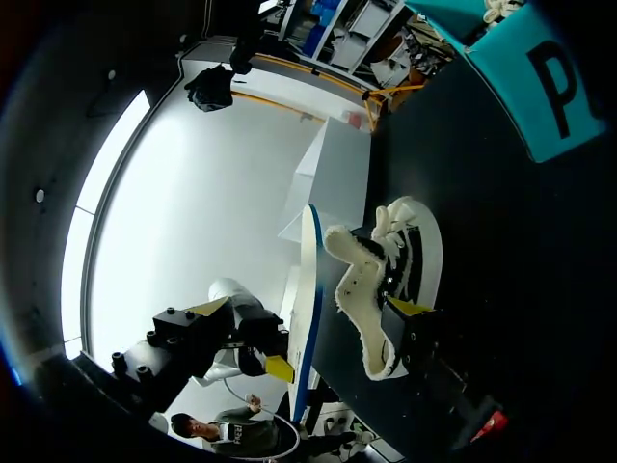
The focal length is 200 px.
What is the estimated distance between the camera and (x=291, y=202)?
79.6cm

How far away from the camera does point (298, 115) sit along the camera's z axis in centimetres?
186.3

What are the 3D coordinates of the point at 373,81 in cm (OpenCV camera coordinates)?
(78.0, -182.6, 191.5)

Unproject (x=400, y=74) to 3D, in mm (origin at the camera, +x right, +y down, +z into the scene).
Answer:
(1011, -1736, 1603)

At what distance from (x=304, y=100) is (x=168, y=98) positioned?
164.1 centimetres

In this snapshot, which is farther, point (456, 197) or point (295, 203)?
point (295, 203)

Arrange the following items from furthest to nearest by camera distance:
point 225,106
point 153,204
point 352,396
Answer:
point 153,204 > point 225,106 > point 352,396

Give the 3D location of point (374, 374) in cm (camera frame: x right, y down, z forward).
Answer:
(8.4, 18.7, 20.5)

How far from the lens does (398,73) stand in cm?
161.2

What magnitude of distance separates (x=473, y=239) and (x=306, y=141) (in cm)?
189.1

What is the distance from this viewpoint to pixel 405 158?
1.188ft

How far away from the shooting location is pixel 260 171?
168.6 cm

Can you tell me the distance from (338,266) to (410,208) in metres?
0.303

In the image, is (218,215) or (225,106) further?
(218,215)

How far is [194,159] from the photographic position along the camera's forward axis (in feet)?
5.049

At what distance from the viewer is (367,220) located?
1.479ft

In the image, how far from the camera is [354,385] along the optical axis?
288 mm

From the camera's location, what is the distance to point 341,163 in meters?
0.480

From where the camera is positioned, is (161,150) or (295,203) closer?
(295,203)

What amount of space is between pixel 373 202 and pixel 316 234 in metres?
0.308

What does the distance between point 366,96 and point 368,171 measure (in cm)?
171.9

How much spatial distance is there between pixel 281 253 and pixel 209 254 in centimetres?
59.3

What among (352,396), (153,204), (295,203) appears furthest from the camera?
(153,204)
